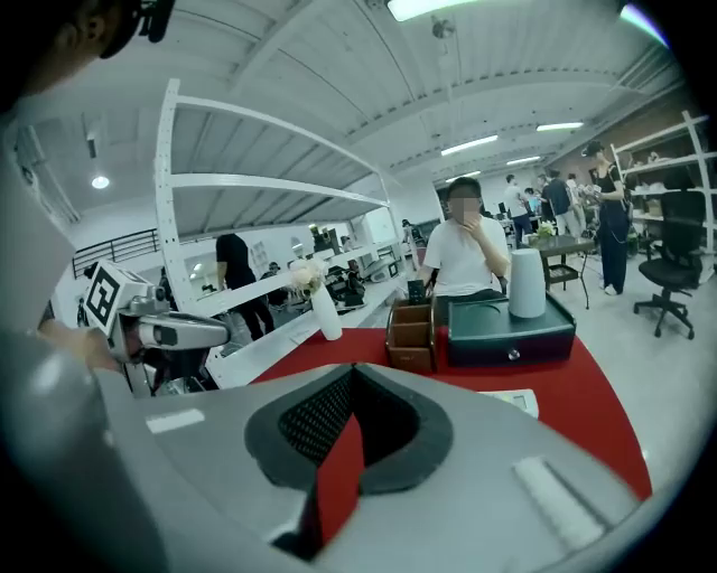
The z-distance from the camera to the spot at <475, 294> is 90 centimeters.
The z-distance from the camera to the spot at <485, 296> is 84 centimeters.
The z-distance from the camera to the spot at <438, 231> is 108 centimeters.
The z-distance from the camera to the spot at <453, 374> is 28 centimeters.
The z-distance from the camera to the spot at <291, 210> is 116 centimeters.
